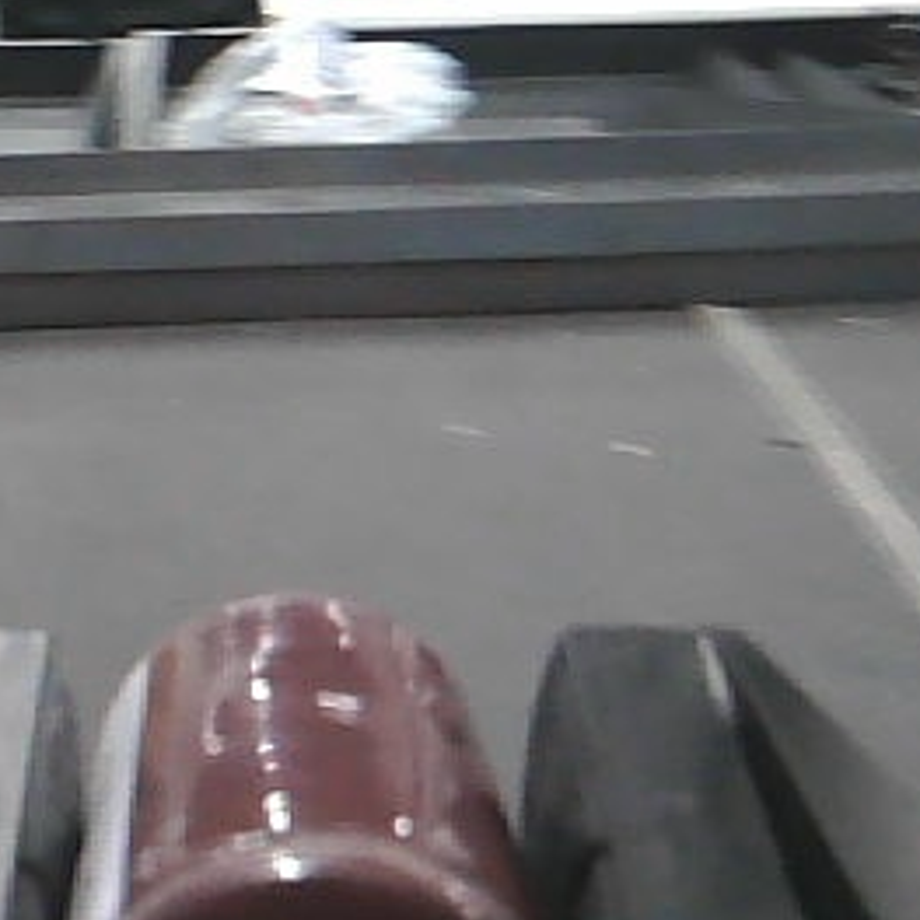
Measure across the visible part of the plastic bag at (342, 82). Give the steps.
True span ≈ 28.0 cm
Edges: (192, 86), (458, 79)
Span in pixels = √((458 − 192)² + (86 − 79)²) = 266 px
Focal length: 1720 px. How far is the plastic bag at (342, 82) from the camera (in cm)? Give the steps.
Depth = focal length × true span / span in pixels = 1720 × 28.0 / 266 = 181.1 cm
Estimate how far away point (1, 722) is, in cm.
9.9
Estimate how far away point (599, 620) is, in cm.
77.8
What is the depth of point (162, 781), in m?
0.09
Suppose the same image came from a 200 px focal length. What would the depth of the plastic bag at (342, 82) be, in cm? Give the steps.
Depth = focal length × true span / span in pixels = 200 × 28.0 / 266 = 21.1 cm
